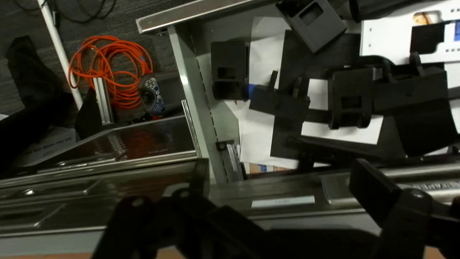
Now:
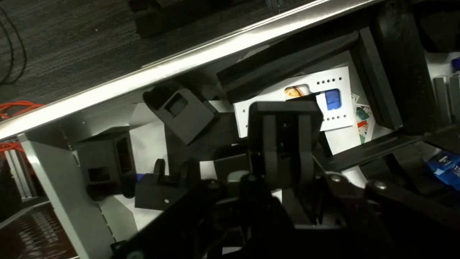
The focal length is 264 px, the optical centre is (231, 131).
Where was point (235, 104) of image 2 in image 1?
[364, 22]
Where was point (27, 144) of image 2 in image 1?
[175, 37]
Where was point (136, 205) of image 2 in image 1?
[250, 108]
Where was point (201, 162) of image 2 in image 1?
[311, 80]
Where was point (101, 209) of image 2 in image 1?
[211, 112]
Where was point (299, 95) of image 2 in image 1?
[426, 22]
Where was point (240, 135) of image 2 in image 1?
[362, 53]
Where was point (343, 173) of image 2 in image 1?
[452, 108]
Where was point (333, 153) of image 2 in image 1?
[449, 86]
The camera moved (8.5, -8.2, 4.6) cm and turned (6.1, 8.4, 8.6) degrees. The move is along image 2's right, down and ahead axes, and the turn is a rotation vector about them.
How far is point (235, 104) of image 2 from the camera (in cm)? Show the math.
In image 1: (364, 22)
Lens distortion: small
Corrected for the turn = (364, 22) rotated by (-6.1, -8.4, -8.6) degrees = (301, 44)
Shift in x = 301 - 235 = 66 px
Pixels from centre = 301 - 231 = 70 px
Depth = (focal length * move right - pixels from centre * move ahead) / shift = (264 * 8.5 - 70 * 4.6) / 66 = (2244 - 322) / 66 = 1922 / 66 = 29.1 cm
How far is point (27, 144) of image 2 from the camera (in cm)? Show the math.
In image 1: (175, 37)
Lens distortion: small
Corrected for the turn = (175, 37) rotated by (-6.1, -8.4, -8.6) degrees = (124, 76)
Shift in x = 124 - 27 = 97 px
Pixels from centre = 124 - 231 = -107 px
Depth = (focal length * move right - pixels from centre * move ahead) / shift = (264 * 8.5 - (-107) * 4.6) / 97 = (2244 - (-492.2)) / 97 = 2736.2 / 97 = 28.2 cm
